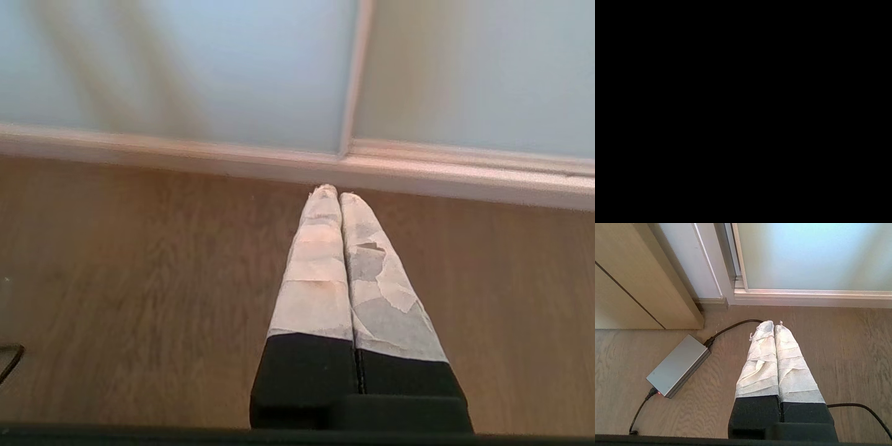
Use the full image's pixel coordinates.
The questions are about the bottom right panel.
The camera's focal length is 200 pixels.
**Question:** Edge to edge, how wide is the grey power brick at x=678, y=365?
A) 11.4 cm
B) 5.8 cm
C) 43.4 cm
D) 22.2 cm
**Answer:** A)

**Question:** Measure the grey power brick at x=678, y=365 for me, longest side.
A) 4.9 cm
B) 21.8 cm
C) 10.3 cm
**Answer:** B)

